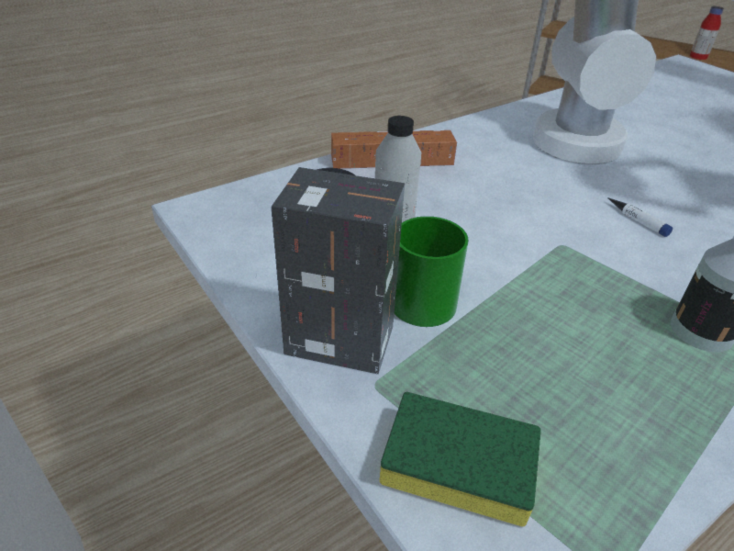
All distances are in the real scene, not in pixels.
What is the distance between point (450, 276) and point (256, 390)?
2.816 ft

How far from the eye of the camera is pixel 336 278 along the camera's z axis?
0.477 metres

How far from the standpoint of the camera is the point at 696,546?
1.054m

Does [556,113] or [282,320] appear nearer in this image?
[282,320]

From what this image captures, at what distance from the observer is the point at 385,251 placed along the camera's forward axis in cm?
44.7

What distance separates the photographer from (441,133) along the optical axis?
33.71 inches

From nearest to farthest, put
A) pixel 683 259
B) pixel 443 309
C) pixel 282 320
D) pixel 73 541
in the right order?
pixel 282 320 < pixel 443 309 < pixel 683 259 < pixel 73 541

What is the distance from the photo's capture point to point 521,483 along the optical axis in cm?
42.3

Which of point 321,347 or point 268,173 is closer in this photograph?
point 321,347

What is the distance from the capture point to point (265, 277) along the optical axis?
64.3 centimetres

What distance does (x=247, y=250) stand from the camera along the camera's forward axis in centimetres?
68.2

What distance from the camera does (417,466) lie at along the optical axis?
1.415 ft

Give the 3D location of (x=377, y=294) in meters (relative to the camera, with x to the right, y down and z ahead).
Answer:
(0.009, 0.016, 0.477)

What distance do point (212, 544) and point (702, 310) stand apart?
0.887 m

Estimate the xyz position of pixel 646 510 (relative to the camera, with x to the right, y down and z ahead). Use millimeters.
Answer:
(215, 180, 441)

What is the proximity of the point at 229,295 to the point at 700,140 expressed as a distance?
81.8 cm

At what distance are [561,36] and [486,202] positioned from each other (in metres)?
0.297
